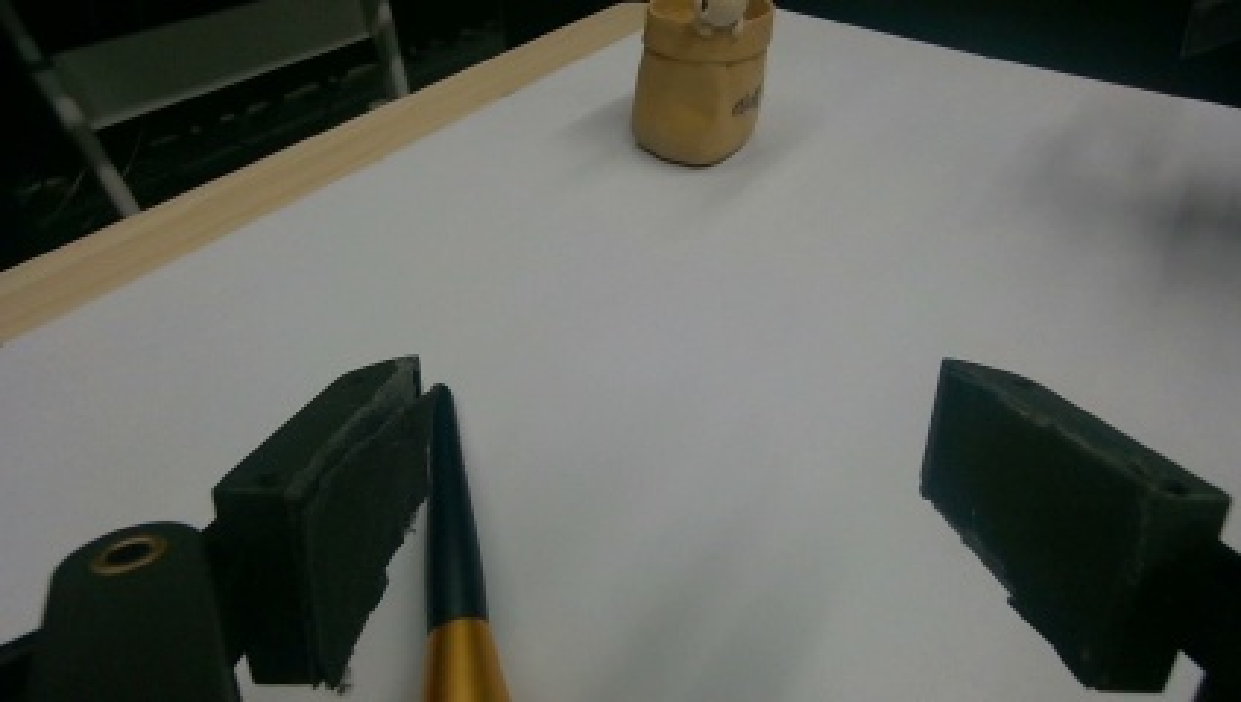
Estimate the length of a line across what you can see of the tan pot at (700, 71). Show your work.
Physical size ≈ 7.2 cm
Edge pixels: (638, 69), (763, 87)
Apparent size = √((763 − 638)² + (87 − 69)²) = 126 px
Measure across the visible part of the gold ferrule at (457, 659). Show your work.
Physical size ≈ 1.8 cm
Edge pixels: (428, 659), (496, 659)
Apparent size = 496 − 428 = 68 px
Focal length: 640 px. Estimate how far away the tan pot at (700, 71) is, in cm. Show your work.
Depth = focal length × physical size ÷ apparent size = 640 × 7.2 ÷ 126 = 36.6 cm
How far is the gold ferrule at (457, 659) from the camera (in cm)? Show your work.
Depth = focal length × physical size ÷ apparent size = 640 × 1.8 ÷ 68 = 16.9 cm
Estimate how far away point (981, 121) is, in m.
0.424
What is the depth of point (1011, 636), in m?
0.191
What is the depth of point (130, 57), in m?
1.322
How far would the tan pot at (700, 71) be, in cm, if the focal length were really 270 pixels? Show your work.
Depth = focal length × physical size ÷ apparent size = 270 × 7.2 ÷ 126 = 15.4 cm
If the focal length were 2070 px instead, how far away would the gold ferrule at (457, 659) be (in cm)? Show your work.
Depth = focal length × physical size ÷ apparent size = 2070 × 1.8 ÷ 68 = 54.8 cm
